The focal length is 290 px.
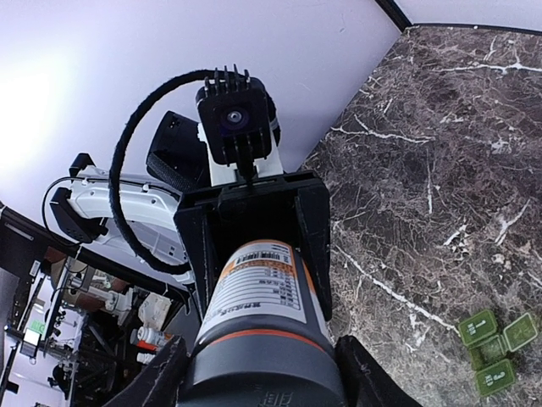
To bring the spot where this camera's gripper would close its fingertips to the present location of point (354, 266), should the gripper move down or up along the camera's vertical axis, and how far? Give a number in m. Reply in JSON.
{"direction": "down", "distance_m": 0.045}

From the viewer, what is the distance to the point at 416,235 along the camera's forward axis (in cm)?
36.6

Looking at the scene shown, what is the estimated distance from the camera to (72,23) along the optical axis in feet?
1.472

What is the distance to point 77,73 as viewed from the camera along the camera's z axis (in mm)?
504

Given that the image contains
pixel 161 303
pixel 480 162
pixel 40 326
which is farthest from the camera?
pixel 40 326

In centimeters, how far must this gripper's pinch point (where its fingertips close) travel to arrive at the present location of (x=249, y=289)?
2.4

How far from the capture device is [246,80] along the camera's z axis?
134mm

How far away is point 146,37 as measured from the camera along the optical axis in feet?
1.698

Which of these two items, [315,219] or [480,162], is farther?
[480,162]

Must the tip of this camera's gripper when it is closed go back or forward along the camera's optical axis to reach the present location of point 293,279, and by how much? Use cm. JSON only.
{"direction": "forward", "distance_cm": 2.2}

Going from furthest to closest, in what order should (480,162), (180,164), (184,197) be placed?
(480,162), (180,164), (184,197)

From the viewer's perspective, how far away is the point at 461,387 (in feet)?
0.720

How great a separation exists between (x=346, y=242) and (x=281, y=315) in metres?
0.402

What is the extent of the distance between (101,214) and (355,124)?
1.702 feet

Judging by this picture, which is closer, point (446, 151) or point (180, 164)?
point (180, 164)

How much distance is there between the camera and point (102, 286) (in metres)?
1.223

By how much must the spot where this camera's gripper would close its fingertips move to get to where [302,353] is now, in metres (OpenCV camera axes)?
(0.010, -0.012, -0.022)

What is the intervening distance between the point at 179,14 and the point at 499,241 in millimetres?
686

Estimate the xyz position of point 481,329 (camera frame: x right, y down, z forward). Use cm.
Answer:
(22.4, 12.8, 22.0)

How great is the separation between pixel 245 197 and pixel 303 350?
0.119 metres

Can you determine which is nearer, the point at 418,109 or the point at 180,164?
the point at 180,164

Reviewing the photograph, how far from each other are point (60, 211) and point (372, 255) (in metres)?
0.467

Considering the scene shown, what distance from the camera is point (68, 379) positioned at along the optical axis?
7.533 ft

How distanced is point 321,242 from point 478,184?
30.4cm

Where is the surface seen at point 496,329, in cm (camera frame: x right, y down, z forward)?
(23.6, 12.6, 20.8)

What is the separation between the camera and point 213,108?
0.138m

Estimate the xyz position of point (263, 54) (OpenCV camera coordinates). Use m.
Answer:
(0.002, -0.338, 0.600)
